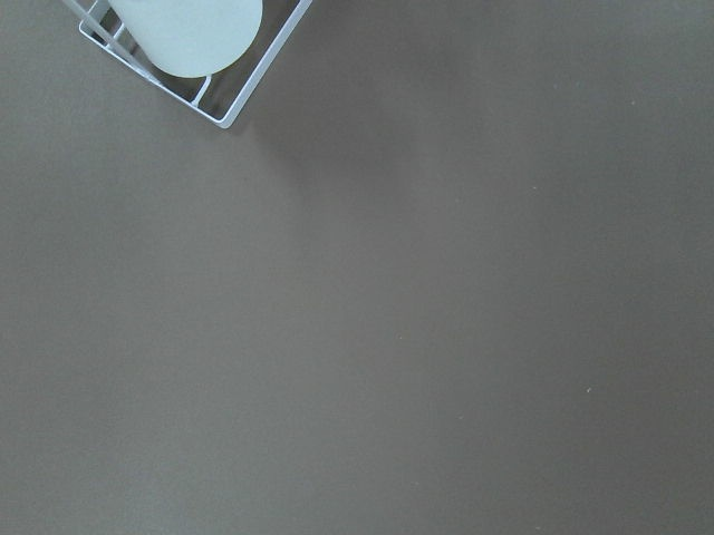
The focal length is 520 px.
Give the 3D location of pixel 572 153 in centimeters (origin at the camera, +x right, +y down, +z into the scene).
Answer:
(15.3, -8.4, 37.0)

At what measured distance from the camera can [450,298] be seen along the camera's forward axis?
370 mm

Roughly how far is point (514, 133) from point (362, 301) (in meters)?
0.163

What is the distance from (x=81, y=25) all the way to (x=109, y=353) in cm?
24.6

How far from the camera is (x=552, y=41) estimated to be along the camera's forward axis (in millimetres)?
374

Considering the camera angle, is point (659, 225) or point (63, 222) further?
point (63, 222)

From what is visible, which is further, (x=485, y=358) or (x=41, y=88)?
(x=41, y=88)

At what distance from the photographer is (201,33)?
0.269 meters

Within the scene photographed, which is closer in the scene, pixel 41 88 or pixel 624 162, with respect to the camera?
pixel 624 162

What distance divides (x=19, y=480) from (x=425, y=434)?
0.989ft

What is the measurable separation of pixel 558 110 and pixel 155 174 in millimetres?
298

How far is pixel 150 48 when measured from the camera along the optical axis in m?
0.283

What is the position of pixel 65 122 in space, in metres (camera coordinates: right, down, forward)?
(-0.221, -0.113, 0.392)

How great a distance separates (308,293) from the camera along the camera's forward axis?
1.233ft

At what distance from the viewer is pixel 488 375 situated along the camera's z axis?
0.366 metres

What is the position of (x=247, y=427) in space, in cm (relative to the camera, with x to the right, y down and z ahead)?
(-8.0, 11.3, 37.4)

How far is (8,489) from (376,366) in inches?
11.36

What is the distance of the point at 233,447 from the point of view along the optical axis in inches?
14.72

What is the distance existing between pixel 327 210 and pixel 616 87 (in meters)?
0.224

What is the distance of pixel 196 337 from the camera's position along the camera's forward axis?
1.243 ft

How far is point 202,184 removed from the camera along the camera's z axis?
38.4 centimetres
